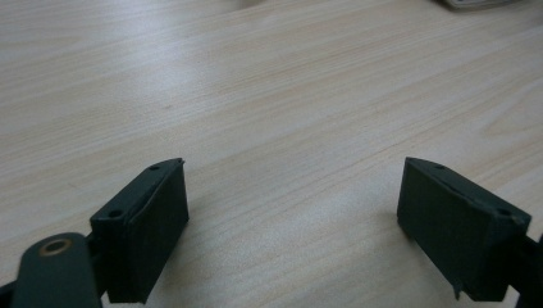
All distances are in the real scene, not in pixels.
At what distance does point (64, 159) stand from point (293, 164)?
0.327 feet

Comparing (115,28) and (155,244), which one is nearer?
(155,244)

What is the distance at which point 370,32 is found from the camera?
0.185 meters

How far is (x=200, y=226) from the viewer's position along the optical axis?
0.103 metres

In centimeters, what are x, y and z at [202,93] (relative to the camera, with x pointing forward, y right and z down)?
(14.7, -3.6, -3.2)

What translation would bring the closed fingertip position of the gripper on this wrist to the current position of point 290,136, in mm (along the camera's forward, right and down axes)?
(15, -1, -16)

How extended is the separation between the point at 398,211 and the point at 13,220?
14.5 centimetres

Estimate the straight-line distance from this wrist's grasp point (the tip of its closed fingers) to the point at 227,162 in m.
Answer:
0.030

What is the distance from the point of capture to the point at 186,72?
0.157 metres

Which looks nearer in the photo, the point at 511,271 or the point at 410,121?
the point at 511,271

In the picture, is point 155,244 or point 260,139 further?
point 260,139

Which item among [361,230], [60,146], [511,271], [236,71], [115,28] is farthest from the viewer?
[115,28]

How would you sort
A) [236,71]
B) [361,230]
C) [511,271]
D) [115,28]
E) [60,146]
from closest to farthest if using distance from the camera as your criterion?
[511,271] < [361,230] < [60,146] < [236,71] < [115,28]

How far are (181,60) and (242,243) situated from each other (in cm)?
11.6

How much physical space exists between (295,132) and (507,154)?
3.77 inches

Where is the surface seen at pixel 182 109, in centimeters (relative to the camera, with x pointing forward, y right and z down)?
(13.9, -4.5, -2.2)

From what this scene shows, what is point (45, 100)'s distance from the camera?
14.3cm

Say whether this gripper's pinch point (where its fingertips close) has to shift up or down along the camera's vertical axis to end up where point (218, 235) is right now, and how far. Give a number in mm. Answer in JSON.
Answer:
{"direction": "down", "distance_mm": 22}

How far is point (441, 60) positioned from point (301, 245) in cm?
14.5

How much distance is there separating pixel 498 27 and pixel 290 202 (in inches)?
7.90

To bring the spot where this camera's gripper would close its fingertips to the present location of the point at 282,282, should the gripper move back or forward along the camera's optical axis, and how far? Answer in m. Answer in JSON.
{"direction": "back", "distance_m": 0.022}

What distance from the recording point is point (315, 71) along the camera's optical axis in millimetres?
159

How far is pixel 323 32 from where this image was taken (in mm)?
184

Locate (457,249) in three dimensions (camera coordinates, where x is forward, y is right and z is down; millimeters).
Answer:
(69, 46, 24)

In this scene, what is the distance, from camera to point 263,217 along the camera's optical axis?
105 mm

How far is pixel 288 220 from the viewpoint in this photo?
0.343 feet

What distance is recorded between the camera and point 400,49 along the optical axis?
17.4 cm
